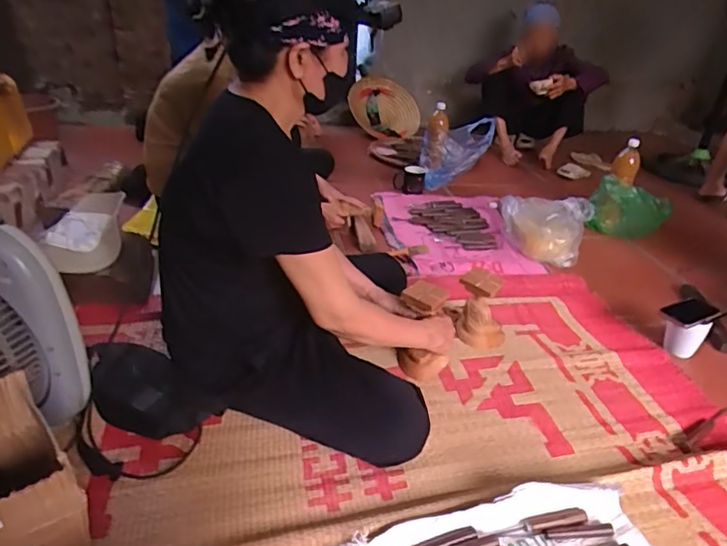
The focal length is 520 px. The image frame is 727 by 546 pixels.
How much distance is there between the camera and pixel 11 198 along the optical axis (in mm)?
1391

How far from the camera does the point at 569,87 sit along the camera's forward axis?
2446mm

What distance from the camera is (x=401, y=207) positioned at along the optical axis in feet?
6.145

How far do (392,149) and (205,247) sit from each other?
1.715 metres

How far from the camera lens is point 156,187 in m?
1.494

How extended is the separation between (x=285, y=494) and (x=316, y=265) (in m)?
0.371

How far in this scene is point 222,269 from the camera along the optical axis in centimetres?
83.1

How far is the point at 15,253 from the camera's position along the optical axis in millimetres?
724

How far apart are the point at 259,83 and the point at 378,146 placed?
164.6cm

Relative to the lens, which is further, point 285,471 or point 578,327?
point 578,327

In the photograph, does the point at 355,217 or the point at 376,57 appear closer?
the point at 355,217

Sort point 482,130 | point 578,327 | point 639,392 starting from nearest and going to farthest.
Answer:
point 639,392 → point 578,327 → point 482,130

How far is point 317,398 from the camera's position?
91.3 cm

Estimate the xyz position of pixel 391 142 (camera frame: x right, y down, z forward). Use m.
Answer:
(0.142, -0.641, 2.548)

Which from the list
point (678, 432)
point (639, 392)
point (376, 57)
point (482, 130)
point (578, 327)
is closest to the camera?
point (678, 432)

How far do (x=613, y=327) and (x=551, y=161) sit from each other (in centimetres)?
152.6

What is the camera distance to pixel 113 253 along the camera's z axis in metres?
1.228

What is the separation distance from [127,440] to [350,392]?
386 millimetres

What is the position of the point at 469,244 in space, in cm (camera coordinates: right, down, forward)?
(34.2, -9.2, 164.9)

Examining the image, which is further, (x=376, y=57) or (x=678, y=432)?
(x=376, y=57)

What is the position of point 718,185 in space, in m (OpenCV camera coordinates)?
(1.628, -0.399, 2.306)

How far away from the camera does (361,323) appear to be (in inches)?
34.43

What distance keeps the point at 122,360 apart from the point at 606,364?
1028 mm
